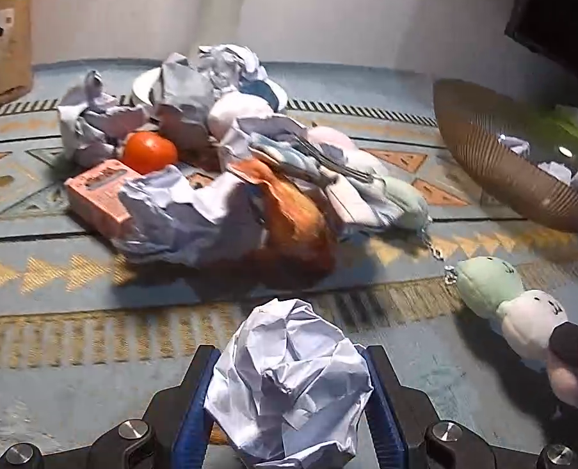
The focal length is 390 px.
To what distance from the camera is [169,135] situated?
0.880 feet

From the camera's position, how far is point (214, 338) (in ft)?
0.59

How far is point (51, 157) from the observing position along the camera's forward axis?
263mm

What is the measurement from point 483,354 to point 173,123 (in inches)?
9.87

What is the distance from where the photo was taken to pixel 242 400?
0.316 feet

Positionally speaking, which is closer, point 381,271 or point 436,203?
point 381,271

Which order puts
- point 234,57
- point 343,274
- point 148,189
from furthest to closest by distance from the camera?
point 234,57 → point 343,274 → point 148,189

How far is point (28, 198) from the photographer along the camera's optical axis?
0.22m

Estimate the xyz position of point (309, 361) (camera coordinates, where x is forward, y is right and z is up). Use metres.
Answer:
(0.099, 0.005, -0.033)

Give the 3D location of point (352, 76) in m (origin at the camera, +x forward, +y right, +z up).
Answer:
(0.513, 0.088, 0.220)

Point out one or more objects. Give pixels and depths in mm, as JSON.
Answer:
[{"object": "pink box", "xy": [98, 195], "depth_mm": 209}, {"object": "orange fruit", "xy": [149, 150], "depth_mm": 240}, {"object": "crumpled white paper ball", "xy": [289, 400], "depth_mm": 93}]

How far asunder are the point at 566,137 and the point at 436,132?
0.20 meters

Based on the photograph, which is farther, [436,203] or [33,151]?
[436,203]

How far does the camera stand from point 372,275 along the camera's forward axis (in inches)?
9.33

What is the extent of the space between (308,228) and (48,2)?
423mm

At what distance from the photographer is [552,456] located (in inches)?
2.38

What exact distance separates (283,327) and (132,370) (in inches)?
3.44

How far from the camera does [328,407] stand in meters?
0.09
